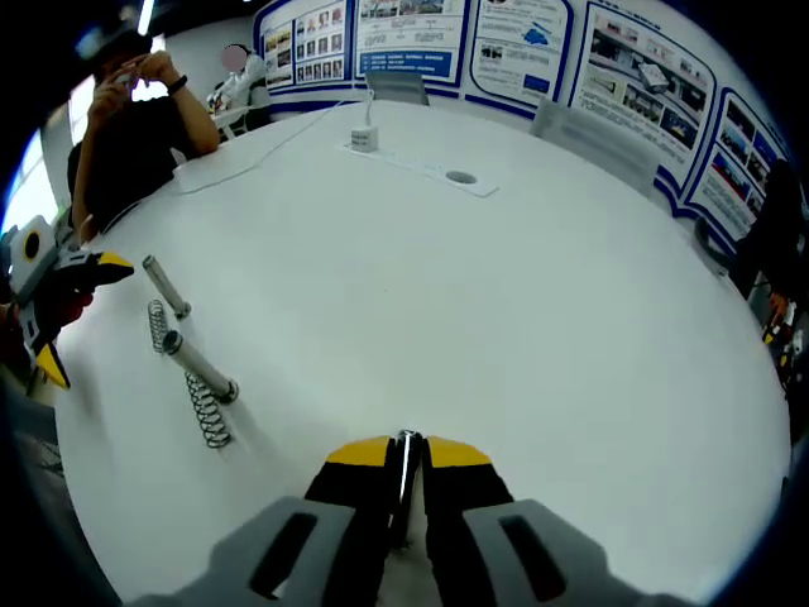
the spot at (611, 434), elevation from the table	0.000 m
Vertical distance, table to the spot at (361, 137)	0.028 m
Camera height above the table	0.134 m
